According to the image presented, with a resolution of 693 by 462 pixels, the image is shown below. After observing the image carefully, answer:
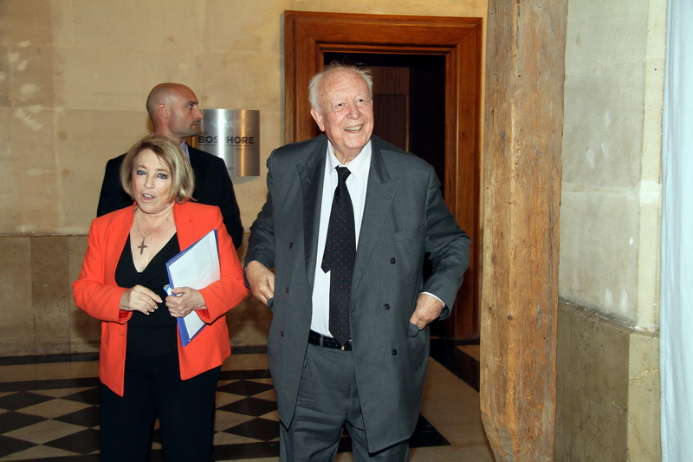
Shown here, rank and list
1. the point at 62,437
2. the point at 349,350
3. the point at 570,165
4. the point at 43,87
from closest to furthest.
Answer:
the point at 349,350, the point at 570,165, the point at 62,437, the point at 43,87

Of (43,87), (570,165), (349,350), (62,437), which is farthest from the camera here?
(43,87)

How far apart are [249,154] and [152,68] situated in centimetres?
110

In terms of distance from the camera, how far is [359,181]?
2.63 m

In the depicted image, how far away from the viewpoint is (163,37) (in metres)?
6.41

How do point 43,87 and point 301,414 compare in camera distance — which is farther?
point 43,87

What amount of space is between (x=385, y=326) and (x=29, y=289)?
4768 mm

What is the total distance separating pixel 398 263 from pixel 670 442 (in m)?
1.08

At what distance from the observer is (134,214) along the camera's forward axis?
2994 millimetres

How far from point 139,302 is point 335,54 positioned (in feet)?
16.6

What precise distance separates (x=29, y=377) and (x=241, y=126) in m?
2.67

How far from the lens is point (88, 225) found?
6.40 m

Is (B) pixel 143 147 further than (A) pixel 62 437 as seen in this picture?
No

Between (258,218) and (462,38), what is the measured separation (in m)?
4.36

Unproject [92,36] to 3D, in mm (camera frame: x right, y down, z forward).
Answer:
(-2158, -1647, 6309)

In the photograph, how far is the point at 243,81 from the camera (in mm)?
6523

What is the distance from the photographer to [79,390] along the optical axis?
5.43 meters

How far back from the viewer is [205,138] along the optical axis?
645 cm

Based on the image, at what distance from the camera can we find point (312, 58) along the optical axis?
255 inches

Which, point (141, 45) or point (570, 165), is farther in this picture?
point (141, 45)

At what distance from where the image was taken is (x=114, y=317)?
8.95 ft

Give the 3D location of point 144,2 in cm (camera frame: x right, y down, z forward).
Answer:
(-173, -196, 636)

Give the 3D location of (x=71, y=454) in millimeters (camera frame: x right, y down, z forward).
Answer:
(-1551, 1260, 4191)
